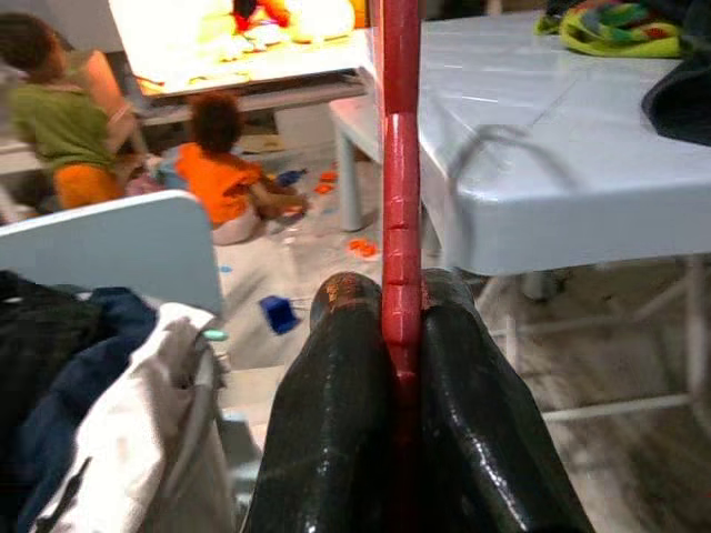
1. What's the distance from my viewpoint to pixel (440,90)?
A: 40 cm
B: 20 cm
A
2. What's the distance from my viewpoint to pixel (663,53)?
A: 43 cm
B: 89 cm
A
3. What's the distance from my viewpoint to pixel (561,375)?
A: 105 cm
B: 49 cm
A
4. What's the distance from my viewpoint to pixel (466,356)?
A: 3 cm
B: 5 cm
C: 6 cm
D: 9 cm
C
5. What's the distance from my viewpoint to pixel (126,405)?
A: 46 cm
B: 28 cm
B
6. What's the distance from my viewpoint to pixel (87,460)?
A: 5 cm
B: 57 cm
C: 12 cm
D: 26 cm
D
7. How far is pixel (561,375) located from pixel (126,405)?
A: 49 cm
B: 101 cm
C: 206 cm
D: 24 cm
B
